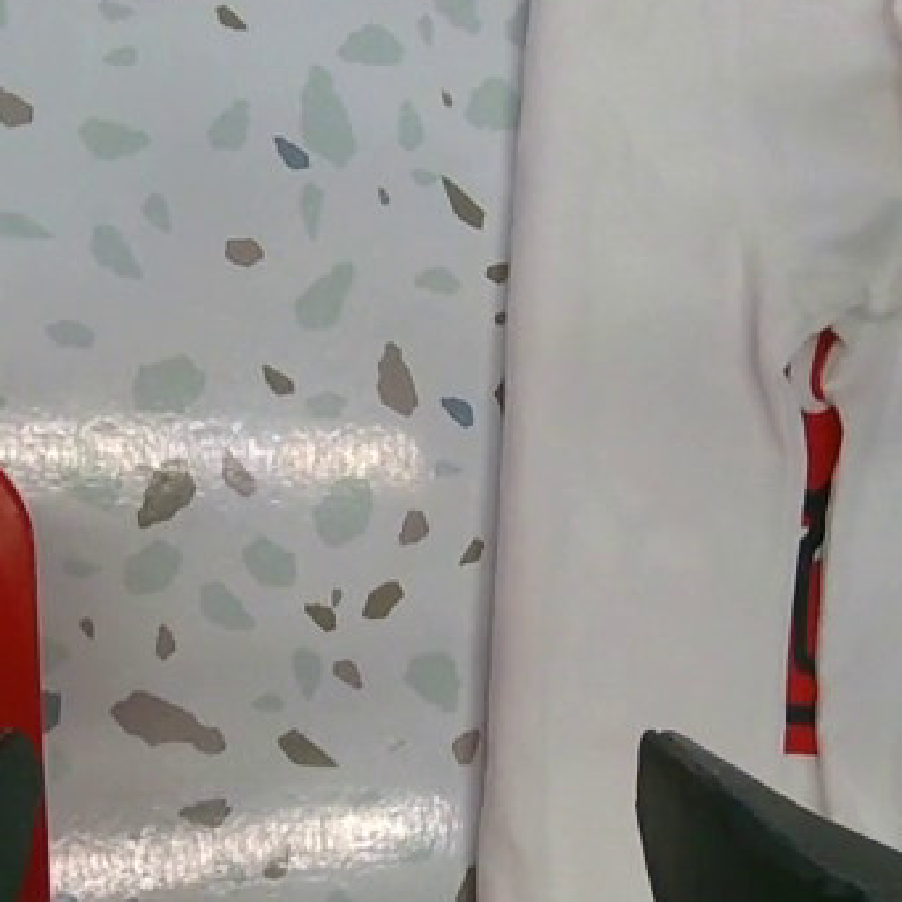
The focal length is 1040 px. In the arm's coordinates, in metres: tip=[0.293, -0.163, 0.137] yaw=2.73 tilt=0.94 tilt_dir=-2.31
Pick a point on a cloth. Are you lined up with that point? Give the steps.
Cloth: at (771, 130)
Where the gripper would land if it went straight down: (149, 688)
Offset right in the picture: about 0.212 m
Offset up in the picture: about 0.186 m
Picture right, in the arm's axes = (cos(yaw), sin(yaw)) = (cos(2.73), sin(2.73)) = (-0.916, 0.400)
Picture up, in the arm's axes = (-sin(yaw), cos(yaw)) = (-0.400, -0.916)
Move = offset right * picture right + offset up * picture up = 0.212 * (-0.916, 0.400) + 0.186 * (-0.400, -0.916) = (-0.269, -0.086) m
Target = tip + move = (0.293, -0.163) + (-0.269, -0.086) = (0.024, -0.249) m
Distance to move = sqrt((-0.269)^2 + (-0.086)^2) = 0.282 m
Lined up (within 0.02 m)? 0.282 >= 0.02, so no
